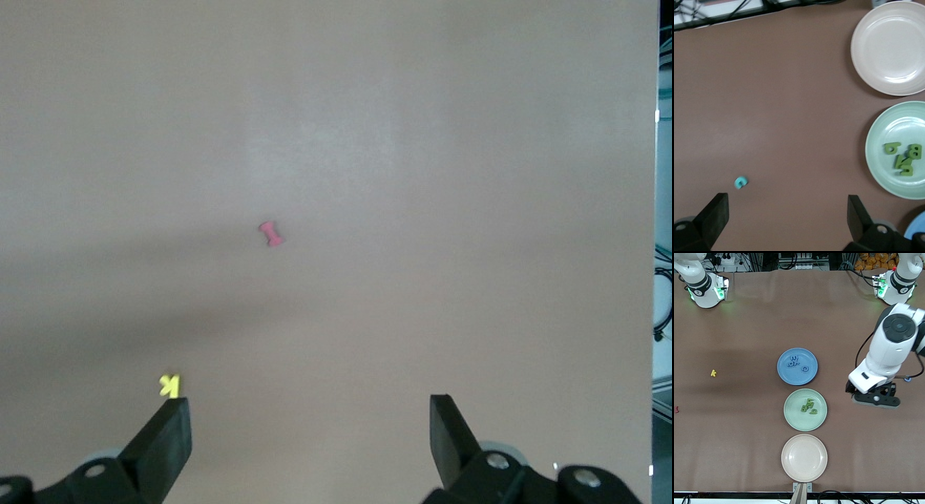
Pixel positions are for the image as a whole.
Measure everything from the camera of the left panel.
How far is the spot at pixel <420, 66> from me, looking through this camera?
About 52.4 cm from the camera.

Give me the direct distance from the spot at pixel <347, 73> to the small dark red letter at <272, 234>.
My estimate is 22.4 cm.

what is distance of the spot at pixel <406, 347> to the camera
The camera is 58.1 cm from the spot at pixel <406, 347>.

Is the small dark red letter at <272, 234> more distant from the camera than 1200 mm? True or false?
False

